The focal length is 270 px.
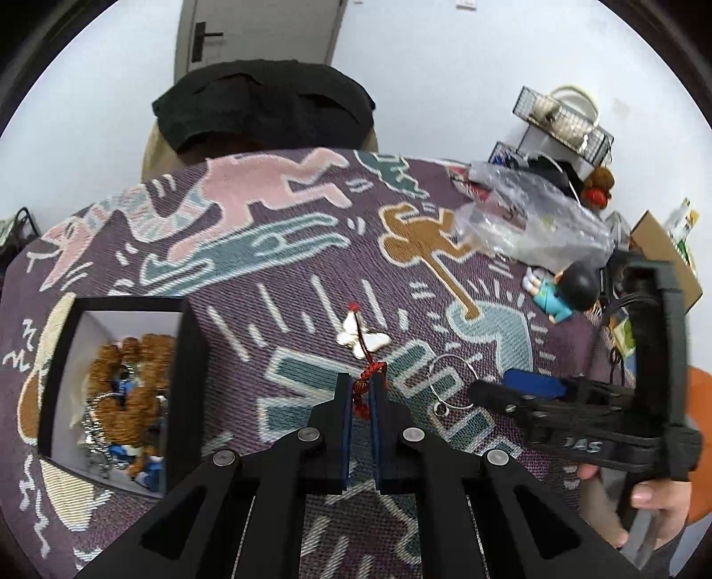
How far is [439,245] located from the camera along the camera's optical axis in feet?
1.062

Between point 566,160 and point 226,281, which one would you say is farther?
point 566,160

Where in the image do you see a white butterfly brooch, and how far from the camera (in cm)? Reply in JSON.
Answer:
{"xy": [376, 342], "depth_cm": 21.4}

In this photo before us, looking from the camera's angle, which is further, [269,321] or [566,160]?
[566,160]

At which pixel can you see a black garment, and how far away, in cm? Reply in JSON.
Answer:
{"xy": [267, 102], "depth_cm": 40.9}

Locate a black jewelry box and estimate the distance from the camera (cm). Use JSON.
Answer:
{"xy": [192, 356], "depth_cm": 14.1}

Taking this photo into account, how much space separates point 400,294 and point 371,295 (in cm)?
3.0

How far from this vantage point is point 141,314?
0.457 ft

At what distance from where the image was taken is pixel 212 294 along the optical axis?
212 millimetres

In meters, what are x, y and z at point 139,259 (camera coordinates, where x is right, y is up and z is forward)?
(-0.227, 0.052, 0.214)

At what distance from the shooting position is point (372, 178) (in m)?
0.388

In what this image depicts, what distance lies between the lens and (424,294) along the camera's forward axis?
26.7 cm

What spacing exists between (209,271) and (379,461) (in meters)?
0.225

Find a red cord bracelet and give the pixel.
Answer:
(364, 383)

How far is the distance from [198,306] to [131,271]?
99mm

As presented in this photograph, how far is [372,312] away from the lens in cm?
23.9

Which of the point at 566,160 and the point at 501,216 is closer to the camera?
the point at 501,216

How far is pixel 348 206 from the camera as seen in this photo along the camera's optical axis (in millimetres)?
335

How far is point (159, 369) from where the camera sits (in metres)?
0.110

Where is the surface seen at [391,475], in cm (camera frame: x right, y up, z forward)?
(0.9, -4.6, 6.6)

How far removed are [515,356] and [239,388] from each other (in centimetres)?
25.5
